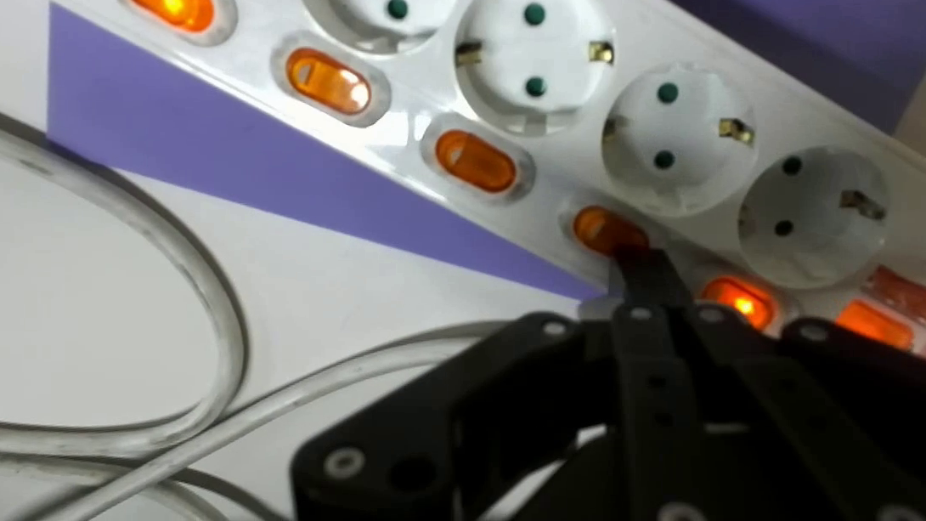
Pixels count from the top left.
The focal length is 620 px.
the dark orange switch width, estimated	17 millimeters
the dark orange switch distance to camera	168 millimeters
